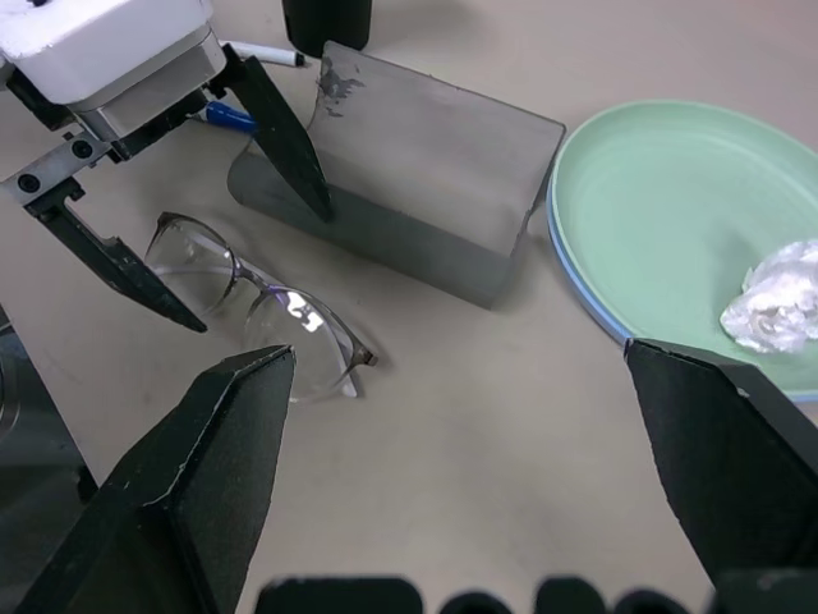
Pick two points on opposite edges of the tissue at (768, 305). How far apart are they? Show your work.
Actual span: about 4.3 cm
Endpoints: (768, 256), (768, 352)
Span in pixels = 352 - 256 = 96 px
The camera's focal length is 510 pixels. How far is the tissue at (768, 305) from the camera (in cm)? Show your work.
Depth = focal length * actual span / span in pixels = 510 * 4.3 / 96 = 22.8 cm
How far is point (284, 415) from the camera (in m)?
0.101
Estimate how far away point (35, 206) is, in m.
0.159
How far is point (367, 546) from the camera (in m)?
0.192
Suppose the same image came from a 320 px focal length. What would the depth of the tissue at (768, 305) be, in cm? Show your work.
Depth = focal length * actual span / span in pixels = 320 * 4.3 / 96 = 14.3 cm
